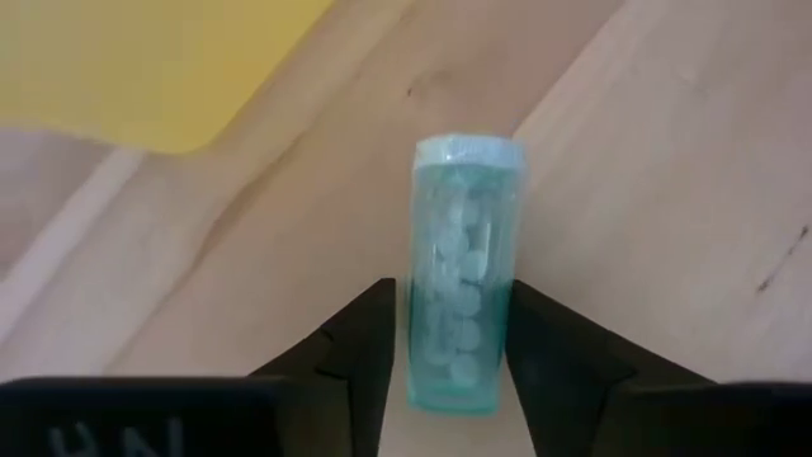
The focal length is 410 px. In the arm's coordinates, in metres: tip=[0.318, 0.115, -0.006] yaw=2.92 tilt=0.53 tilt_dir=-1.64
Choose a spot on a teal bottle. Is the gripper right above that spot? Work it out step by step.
Teal bottle: pixel (462, 305)
Going straight down, the gripper lands at: (447, 303)
Offset right in the image: about 0.003 m
Offset up in the image: about 0.000 m
Image right, in the arm's axes = (cos(yaw), sin(yaw)) = (cos(2.92), sin(2.92)) = (-0.976, 0.220)
Image up, in the arm's axes = (-sin(yaw), cos(yaw)) = (-0.220, -0.976)
Move = offset right * image right + offset up * image up = 0.003 * (-0.976, 0.220) + 0.000 * (-0.220, -0.976) = (-0.003, 0.001) m
Target = tip + move = (0.318, 0.115) + (-0.003, 0.001) = (0.315, 0.116) m
Distance to move = sqrt((-0.003)^2 + 0.001^2) = 0.003 m
Lined up (within 0.02 m)? 0.003 < 0.02, so yes
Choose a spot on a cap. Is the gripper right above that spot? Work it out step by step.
Cap: pixel (470, 151)
Going straight down, the gripper lands at: (447, 303)
Offset right in the image: about 0.006 m
Offset up in the image: about 0.036 m
Image right, in the arm's axes = (cos(yaw), sin(yaw)) = (cos(2.92), sin(2.92)) = (-0.976, 0.220)
Image up, in the arm's axes = (-sin(yaw), cos(yaw)) = (-0.220, -0.976)
Move = offset right * image right + offset up * image up = 0.006 * (-0.976, 0.220) + 0.036 * (-0.220, -0.976) = (-0.014, -0.034) m
Target = tip + move = (0.318, 0.115) + (-0.014, -0.034) = (0.304, 0.081) m
Distance to move = sqrt((-0.014)^2 + (-0.034)^2) = 0.037 m
Lined up (within 0.02 m)? 0.037 >= 0.02, so no
